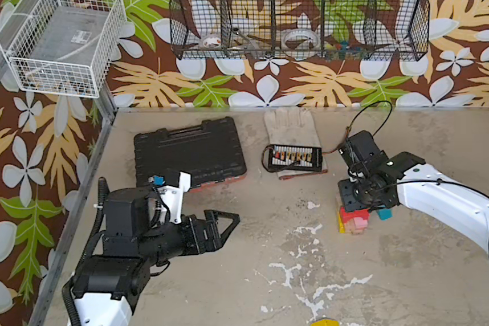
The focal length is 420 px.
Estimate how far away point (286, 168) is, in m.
1.07
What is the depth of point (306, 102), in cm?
126.0
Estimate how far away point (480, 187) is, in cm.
106.5
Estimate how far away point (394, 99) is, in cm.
124.1
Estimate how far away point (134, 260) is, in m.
0.56
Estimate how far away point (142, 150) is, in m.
1.07
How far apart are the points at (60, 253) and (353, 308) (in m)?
0.69
